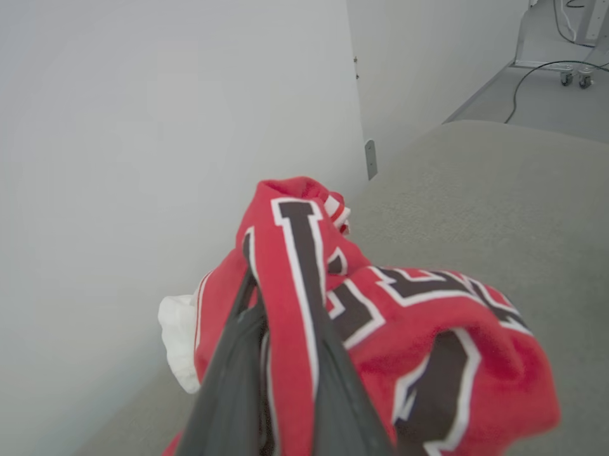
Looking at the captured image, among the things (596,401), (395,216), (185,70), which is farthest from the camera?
(395,216)

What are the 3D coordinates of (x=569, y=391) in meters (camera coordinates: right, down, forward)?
(0.265, 0.164, 0.326)

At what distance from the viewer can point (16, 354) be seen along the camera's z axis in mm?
408

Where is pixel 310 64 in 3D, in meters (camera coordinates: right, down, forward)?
(0.011, -0.296, 0.557)

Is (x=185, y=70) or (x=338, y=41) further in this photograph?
(x=338, y=41)

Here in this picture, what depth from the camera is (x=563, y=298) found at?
38.9cm

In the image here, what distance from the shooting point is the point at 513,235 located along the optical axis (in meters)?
0.461

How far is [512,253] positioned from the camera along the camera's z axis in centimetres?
44.0

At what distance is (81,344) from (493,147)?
811 millimetres

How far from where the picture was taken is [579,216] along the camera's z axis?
0.469 meters

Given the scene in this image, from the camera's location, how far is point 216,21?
1.359 ft

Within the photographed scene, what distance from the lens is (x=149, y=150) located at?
0.423 m

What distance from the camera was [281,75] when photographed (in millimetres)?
524

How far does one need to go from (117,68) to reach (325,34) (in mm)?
365

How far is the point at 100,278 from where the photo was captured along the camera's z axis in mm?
451

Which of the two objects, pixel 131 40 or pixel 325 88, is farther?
pixel 325 88

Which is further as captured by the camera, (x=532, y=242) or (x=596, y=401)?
(x=532, y=242)

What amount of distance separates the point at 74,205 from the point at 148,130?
5.50 inches

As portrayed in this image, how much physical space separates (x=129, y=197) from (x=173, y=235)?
10.1 centimetres

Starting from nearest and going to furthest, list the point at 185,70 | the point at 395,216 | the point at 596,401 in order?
the point at 596,401, the point at 185,70, the point at 395,216

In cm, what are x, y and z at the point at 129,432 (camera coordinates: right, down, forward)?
(-21.1, 24.9, 36.2)

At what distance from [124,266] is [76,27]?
0.327 metres

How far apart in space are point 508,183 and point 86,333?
729mm
